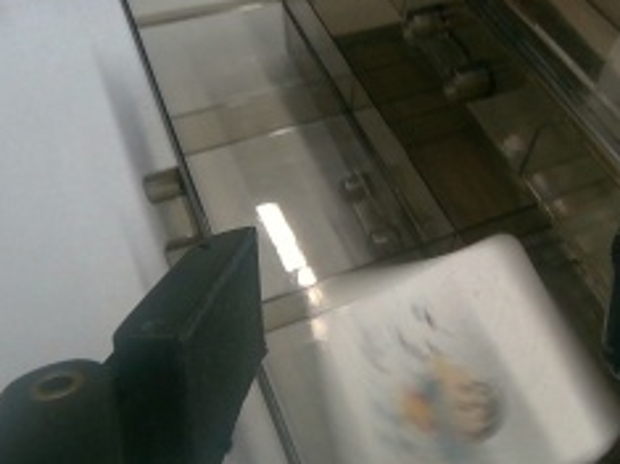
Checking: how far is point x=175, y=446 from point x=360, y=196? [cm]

15.7

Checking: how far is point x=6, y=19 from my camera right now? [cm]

30.0

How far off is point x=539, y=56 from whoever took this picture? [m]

0.128

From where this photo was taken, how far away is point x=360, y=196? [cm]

22.0

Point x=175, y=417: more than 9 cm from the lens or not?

no

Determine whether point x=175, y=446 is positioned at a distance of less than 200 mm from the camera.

yes

